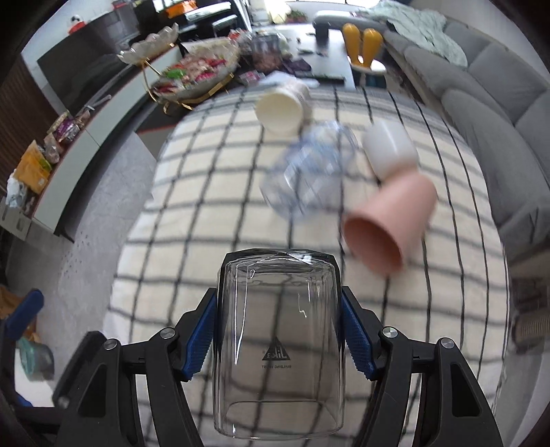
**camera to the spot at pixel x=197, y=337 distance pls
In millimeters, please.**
75 mm

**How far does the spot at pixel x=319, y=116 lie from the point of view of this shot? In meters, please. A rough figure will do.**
0.31 m

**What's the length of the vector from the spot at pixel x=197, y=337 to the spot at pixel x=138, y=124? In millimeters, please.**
1882 mm

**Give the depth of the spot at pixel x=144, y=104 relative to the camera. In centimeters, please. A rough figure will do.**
136 cm

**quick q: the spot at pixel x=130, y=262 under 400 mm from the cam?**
yep

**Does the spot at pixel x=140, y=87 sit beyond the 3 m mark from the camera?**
nope

